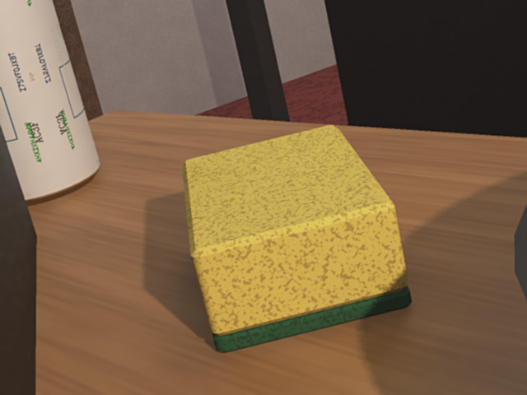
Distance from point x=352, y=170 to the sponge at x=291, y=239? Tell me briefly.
~1.9 inches
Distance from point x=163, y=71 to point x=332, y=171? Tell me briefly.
~149.7 inches
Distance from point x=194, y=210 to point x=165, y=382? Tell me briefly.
~2.5 inches
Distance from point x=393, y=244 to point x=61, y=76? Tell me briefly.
~10.1 inches
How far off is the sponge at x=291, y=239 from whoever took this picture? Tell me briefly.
The sponge at x=291, y=239 sits about 11.5 inches away.
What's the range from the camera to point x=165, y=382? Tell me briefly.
It's 11.6 inches away.
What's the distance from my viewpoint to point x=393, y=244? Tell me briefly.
It's 11.7 inches away.
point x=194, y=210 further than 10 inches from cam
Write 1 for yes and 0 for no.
1
